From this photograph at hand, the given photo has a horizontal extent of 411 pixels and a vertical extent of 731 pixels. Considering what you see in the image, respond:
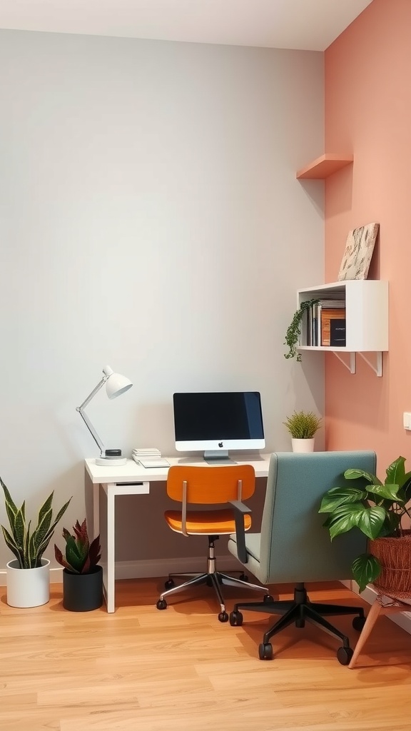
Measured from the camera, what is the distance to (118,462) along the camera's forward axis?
4086mm

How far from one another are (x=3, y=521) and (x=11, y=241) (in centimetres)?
155

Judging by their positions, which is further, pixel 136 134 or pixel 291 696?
pixel 136 134

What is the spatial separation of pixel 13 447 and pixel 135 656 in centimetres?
148

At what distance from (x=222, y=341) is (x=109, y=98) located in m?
1.52

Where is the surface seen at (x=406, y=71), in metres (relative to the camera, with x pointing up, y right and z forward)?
(1.36, 0.93, 3.55)

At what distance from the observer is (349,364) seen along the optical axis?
421cm

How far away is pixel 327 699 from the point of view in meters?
2.84

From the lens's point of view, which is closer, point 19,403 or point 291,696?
point 291,696

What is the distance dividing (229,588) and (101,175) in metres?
2.41

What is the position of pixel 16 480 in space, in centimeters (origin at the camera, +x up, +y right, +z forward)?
(-64, -105, 427)

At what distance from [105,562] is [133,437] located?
0.73 m

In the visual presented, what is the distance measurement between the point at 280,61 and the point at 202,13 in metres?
0.69

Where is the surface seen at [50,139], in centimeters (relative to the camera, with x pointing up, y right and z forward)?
(125, -86, 427)

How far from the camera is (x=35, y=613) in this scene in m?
3.81

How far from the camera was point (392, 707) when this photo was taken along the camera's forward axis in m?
2.78

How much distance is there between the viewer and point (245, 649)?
331 centimetres

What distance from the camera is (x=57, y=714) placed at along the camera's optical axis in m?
2.72

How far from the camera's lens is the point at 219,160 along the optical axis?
177 inches

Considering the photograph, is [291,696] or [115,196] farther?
[115,196]

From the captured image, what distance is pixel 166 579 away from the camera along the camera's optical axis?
4402mm
